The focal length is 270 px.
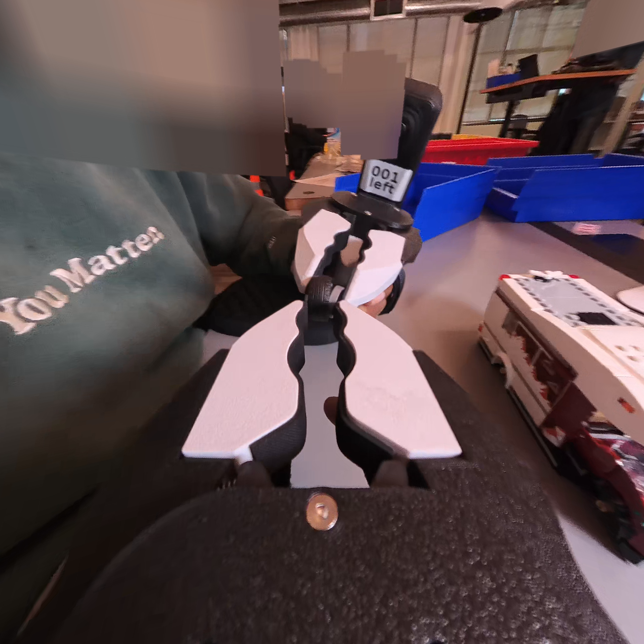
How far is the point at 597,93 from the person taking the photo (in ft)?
7.603

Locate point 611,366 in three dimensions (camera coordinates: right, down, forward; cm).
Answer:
(15.3, 2.4, 14.3)

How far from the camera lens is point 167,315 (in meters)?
0.225

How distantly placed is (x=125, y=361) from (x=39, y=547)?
105 mm

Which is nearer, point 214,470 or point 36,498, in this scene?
point 214,470

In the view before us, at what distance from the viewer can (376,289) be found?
0.155 meters

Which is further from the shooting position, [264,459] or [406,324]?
[406,324]

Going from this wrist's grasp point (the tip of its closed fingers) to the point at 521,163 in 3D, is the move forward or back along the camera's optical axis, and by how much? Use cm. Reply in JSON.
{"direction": "forward", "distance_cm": 53.9}

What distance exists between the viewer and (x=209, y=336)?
1.025 ft

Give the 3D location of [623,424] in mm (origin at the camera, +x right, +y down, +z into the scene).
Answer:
(148, 50, 133)

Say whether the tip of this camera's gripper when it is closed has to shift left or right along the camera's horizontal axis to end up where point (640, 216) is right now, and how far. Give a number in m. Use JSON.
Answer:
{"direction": "right", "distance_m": 0.660}

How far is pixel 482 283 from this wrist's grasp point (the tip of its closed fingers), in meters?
0.332

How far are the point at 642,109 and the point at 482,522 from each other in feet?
23.271

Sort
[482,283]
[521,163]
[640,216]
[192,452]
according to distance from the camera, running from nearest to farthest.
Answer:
[192,452] → [482,283] → [640,216] → [521,163]

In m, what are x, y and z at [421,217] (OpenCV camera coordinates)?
(0.170, -0.179, 0.464)

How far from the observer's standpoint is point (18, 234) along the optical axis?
14.0 cm

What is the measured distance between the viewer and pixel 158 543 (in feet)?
0.149

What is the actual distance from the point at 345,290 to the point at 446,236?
0.487 meters

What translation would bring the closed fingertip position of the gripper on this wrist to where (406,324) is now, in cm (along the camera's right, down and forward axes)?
(9.8, 1.1, 17.0)

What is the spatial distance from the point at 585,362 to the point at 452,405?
0.140 metres

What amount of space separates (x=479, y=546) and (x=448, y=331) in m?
0.279

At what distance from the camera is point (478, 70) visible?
15.786ft

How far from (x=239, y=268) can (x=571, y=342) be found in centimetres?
39.4

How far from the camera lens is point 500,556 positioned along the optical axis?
0.145 feet

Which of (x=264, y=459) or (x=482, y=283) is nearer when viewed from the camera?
(x=264, y=459)

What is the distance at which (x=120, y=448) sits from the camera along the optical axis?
0.584 ft

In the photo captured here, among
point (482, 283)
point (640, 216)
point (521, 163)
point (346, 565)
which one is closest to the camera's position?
point (346, 565)
